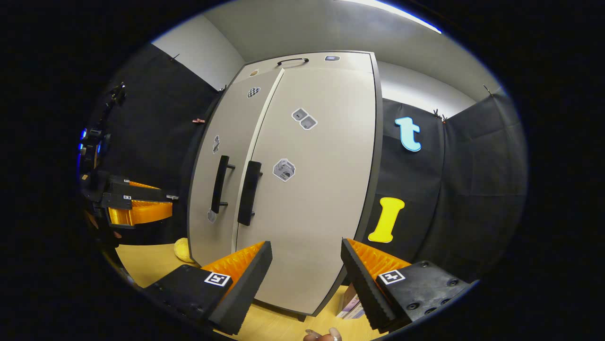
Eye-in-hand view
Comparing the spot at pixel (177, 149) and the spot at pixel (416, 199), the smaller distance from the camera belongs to the spot at pixel (416, 199).
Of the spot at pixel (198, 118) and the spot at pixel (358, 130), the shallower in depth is the spot at pixel (358, 130).
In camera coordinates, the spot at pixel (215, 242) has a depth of 34.9 cm.
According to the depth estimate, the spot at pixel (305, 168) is 30.4 cm from the camera.
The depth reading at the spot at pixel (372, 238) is 73.4 cm.
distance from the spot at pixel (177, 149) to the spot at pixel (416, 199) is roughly 162.9 cm
